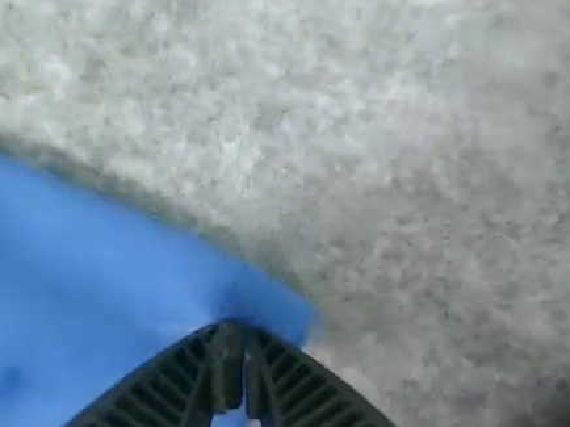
1. I'm wondering how far the point at column 251, row 151 is from the point at column 226, row 71. Use centimetres. Answer in a sentence.
The point at column 251, row 151 lies at a distance from the point at column 226, row 71 of about 1.7 centimetres.
2. I'm wondering how far the point at column 560, row 151 is from the point at column 523, row 150. Use centimetres. Answer in a sentence.
The point at column 560, row 151 lies at a distance from the point at column 523, row 150 of about 0.9 centimetres.
3. I'm wondering how far the point at column 388, row 287 is from the point at column 327, row 15. Use centimetres. Answer in a sentence.
The point at column 388, row 287 lies at a distance from the point at column 327, row 15 of about 6.1 centimetres.
4. Are the camera and the point at column 523, row 150 separated by more than 5 centimetres?
yes
5. How far is the point at column 327, row 15 from where the picture was taken? Use centimetres. Answer in a sentence.
Relative to the camera, the point at column 327, row 15 sits at a depth of 12.2 centimetres.
6. From the camera, how far is the point at column 502, row 179? Use centimetres. Answer in a sentence.
The range from the camera to the point at column 502, row 179 is 13.3 centimetres.
